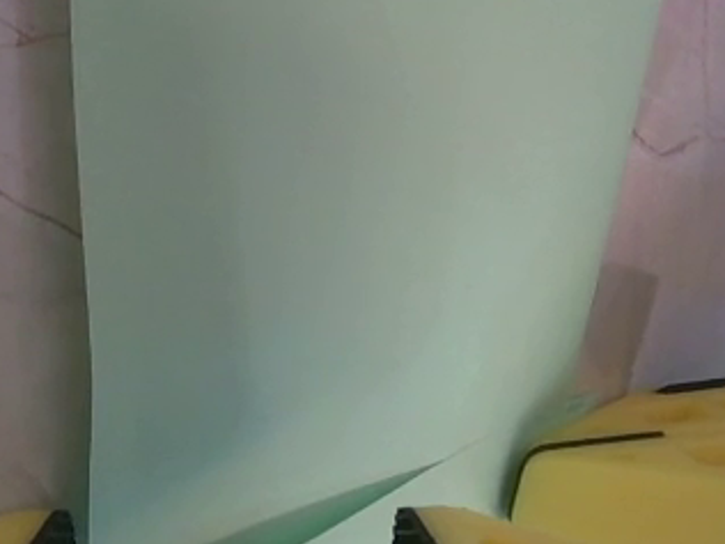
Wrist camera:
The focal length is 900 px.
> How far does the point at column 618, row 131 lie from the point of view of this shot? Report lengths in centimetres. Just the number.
14.8
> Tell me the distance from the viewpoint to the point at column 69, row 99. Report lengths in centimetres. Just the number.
7.9
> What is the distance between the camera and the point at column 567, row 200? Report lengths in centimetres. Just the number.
14.2
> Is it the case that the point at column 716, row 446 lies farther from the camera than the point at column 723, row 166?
no
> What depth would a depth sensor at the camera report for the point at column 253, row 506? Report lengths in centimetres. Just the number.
11.0
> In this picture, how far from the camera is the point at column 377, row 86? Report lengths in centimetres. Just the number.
10.5
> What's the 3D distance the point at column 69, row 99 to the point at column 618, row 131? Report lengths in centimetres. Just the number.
9.6
